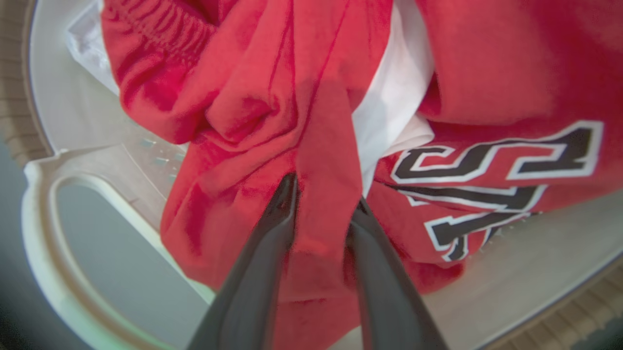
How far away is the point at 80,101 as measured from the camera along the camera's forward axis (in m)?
0.101

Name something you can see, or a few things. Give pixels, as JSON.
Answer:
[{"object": "clothing", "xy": [272, 97]}]

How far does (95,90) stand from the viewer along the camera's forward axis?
107 mm

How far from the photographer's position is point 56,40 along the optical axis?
92 millimetres

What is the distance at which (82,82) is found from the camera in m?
0.102

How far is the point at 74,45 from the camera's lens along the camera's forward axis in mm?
97

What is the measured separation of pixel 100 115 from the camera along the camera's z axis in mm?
108

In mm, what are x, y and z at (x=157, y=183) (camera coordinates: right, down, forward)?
(-80, 9, 121)

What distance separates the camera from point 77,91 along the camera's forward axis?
0.100 m

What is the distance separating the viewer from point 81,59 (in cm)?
9.8
